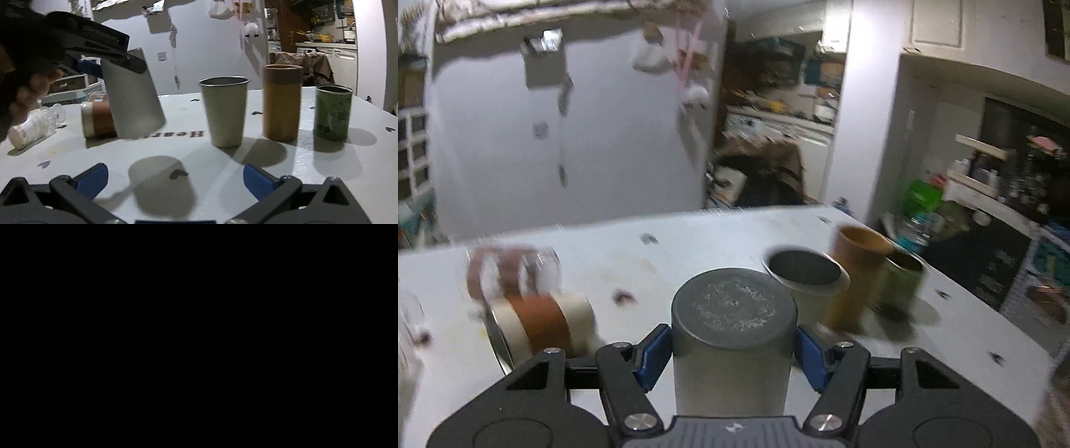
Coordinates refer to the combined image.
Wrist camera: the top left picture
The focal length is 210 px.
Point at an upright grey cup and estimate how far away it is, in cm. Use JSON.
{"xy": [225, 111], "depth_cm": 30.1}
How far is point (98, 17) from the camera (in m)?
1.260
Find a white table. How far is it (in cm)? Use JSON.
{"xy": [229, 170], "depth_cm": 26.1}
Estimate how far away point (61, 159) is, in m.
0.338
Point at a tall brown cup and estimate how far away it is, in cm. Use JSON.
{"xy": [282, 102], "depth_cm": 29.7}
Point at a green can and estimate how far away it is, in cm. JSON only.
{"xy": [332, 112], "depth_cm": 26.8}
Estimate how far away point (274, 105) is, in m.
0.306
